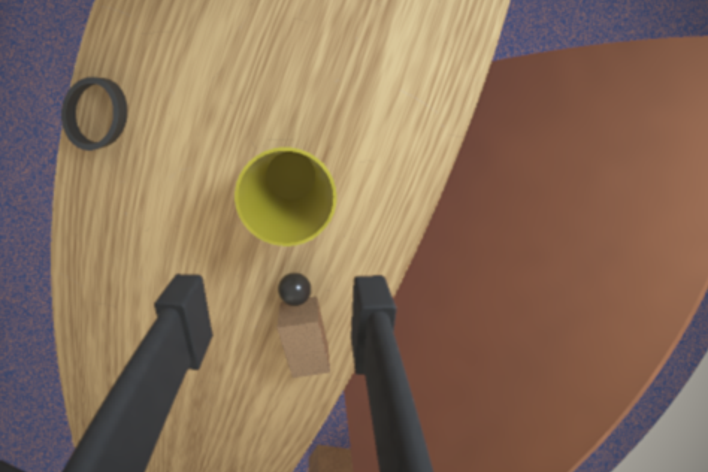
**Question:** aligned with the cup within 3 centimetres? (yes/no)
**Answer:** no

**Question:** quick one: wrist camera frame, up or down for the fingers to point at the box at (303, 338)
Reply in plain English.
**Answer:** Pointing the TCP at the box means moving it in the image down.

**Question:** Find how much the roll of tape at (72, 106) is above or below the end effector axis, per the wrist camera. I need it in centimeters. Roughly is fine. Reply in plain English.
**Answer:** Aligning the fingers with the roll of tape, as seen in the wrist camera, takes a vertical move of 8 centimetres up.

